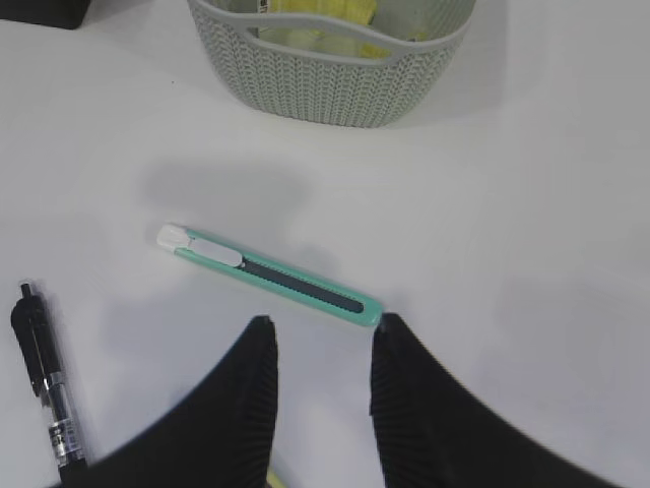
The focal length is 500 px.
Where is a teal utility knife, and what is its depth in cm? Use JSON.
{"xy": [204, 249], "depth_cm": 27.1}
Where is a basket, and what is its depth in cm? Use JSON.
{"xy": [282, 80], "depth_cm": 27.0}
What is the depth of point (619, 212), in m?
0.31
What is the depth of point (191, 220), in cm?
28.9
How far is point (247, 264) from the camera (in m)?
0.27
